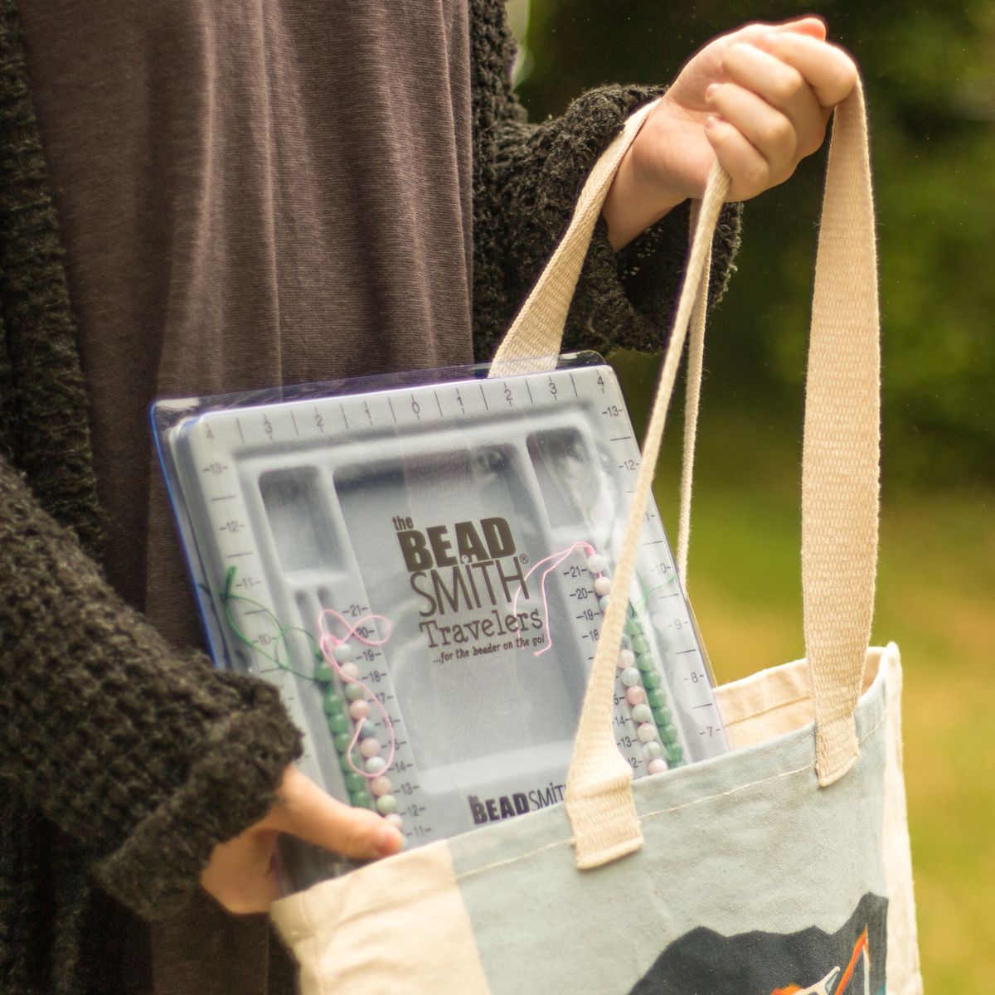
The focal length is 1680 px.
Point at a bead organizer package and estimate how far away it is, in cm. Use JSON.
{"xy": [434, 584], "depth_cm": 88.2}
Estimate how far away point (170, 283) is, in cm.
88.1
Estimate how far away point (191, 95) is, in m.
0.88
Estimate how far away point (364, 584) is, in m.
0.86
